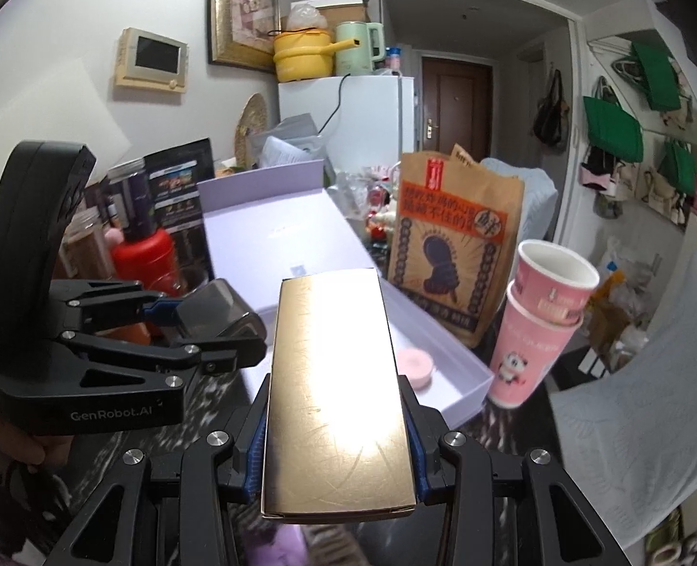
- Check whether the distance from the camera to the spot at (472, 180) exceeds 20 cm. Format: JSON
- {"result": true}
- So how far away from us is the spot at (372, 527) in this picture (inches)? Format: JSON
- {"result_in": 7.4}
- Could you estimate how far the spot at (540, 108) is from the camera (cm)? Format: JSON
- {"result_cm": 160.2}
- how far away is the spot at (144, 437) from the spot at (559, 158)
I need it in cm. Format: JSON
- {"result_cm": 248.3}
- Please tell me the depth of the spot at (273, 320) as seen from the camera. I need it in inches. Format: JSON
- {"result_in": 14.6}
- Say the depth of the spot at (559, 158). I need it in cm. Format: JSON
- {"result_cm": 160.3}
